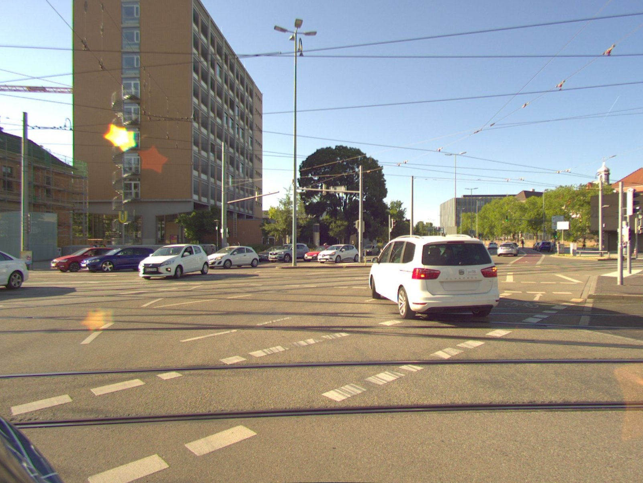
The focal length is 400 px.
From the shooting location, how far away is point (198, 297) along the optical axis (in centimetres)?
1203

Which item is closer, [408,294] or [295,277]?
[408,294]

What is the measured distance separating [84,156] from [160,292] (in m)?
57.6

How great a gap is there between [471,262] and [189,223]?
54.7m

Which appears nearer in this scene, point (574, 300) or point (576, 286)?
point (574, 300)

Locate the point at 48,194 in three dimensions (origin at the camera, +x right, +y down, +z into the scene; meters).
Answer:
(-32.80, -5.50, 49.38)

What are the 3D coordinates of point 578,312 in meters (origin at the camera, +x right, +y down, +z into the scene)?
(5.86, 1.56, 8.96)

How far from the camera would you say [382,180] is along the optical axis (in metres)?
72.6

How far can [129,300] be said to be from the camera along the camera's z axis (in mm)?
11423

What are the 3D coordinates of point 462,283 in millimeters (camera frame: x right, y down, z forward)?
(2496, 731, 7019)

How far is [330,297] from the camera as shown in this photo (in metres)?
11.7

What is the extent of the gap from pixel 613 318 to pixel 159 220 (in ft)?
222

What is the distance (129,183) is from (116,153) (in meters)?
4.73

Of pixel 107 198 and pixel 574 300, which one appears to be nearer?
pixel 574 300

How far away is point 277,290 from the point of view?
13.5 metres

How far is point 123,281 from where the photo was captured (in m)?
17.6

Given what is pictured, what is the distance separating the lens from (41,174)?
4775cm

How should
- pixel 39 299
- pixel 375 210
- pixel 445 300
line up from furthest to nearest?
1. pixel 375 210
2. pixel 39 299
3. pixel 445 300

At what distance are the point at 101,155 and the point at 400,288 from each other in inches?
2512

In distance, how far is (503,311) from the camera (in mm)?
7124

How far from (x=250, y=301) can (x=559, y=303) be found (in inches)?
324

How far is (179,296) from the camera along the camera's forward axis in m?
12.1

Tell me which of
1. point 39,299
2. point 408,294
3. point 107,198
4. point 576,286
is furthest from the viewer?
point 107,198
